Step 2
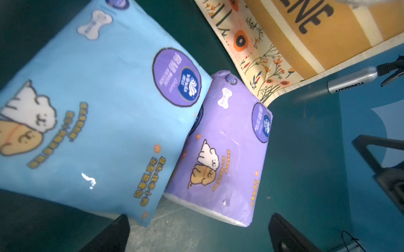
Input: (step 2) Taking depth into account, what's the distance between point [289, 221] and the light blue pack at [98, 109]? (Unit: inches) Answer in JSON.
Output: {"result_in": 14.0}
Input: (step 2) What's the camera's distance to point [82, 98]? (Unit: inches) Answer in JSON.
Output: {"result_in": 3.0}
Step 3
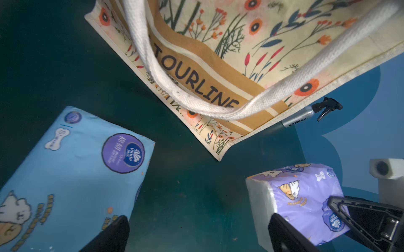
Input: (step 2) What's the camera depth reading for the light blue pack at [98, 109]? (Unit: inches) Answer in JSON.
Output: {"result_in": 3.2}
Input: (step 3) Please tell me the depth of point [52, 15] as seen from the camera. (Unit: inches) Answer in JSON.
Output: {"result_in": 8.4}
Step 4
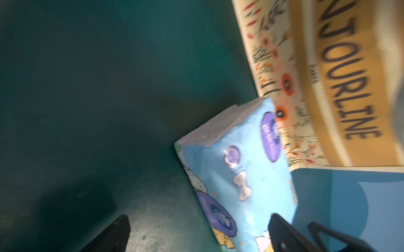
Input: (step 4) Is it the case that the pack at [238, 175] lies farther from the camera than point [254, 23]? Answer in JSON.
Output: {"result": false}
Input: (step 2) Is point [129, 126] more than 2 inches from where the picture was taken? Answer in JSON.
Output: {"result": true}
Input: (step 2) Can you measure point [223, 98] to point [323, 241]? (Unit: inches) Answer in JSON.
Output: {"result_in": 18.1}
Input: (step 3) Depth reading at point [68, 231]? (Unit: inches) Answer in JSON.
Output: {"result_in": 4.5}
